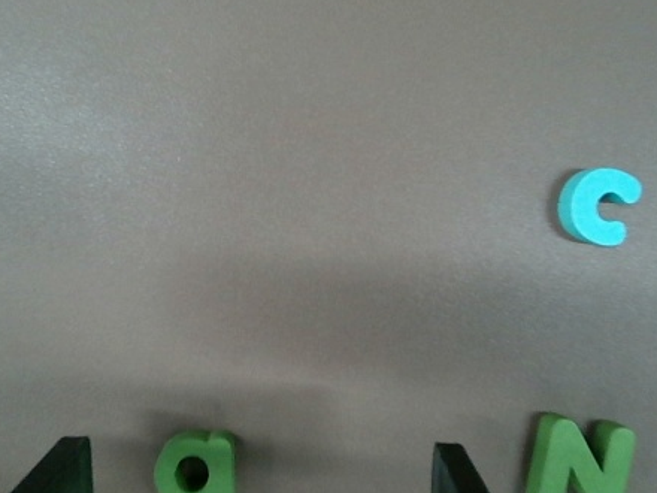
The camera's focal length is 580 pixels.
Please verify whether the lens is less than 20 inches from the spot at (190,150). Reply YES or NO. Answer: YES
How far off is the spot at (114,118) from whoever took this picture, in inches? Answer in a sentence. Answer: The spot at (114,118) has a depth from the camera of 7.0 inches.
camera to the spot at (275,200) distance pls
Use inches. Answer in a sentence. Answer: Seen from the camera, the spot at (275,200) lies at a depth of 7.3 inches.
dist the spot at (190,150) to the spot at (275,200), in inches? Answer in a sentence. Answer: The estimated distance from the spot at (275,200) to the spot at (190,150) is 1.2 inches.
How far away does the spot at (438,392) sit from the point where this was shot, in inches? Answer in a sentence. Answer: The depth of the spot at (438,392) is 7.7 inches.
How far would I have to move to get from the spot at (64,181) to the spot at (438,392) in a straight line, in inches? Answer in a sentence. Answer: The distance of the spot at (64,181) from the spot at (438,392) is about 5.5 inches.
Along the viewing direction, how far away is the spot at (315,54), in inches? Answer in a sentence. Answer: Relative to the camera, the spot at (315,54) sits at a depth of 7.3 inches.
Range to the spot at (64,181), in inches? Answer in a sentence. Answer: The estimated depth of the spot at (64,181) from the camera is 7.0 inches.
